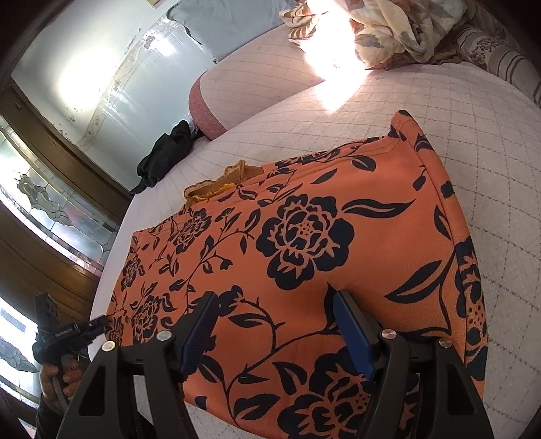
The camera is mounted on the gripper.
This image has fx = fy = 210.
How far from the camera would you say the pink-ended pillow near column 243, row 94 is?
about 498 mm
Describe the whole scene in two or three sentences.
A rust-orange cloth item with a dark floral pattern lies across a pale quilted surface, with two black gripper fingers in front of it. Behind it are a small black item, a pale cushion-like object with a pink end, and some rumpled patterned fabric. At the left, another black gripper-like device is held by a hand near decorative glass panels.
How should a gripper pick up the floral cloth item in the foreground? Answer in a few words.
Pinch a fold of fabric
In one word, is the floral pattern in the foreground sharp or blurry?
Sharp
